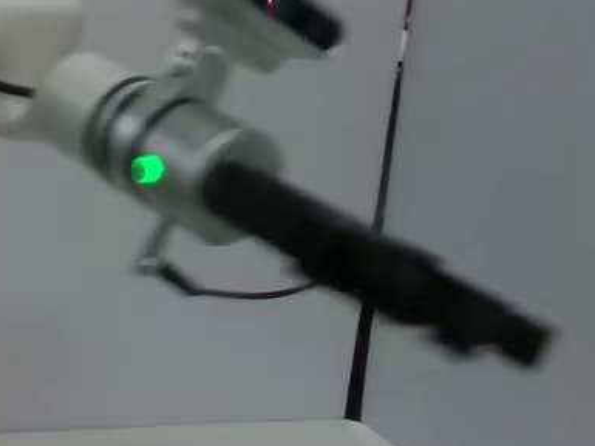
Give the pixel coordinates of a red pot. no red pot in view
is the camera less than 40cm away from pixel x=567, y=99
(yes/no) no
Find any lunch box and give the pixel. no lunch box visible
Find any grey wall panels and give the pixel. x=566, y=79
